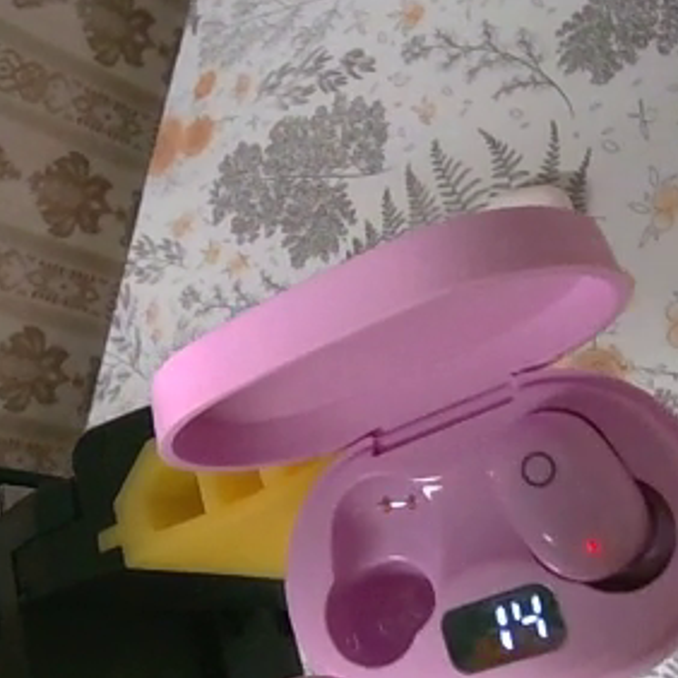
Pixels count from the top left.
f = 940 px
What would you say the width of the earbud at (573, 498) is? About 1.5 cm
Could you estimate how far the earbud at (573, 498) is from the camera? About 10.9 cm
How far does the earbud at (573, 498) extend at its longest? About 2.1 cm
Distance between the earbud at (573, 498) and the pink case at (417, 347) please About 2.9 cm
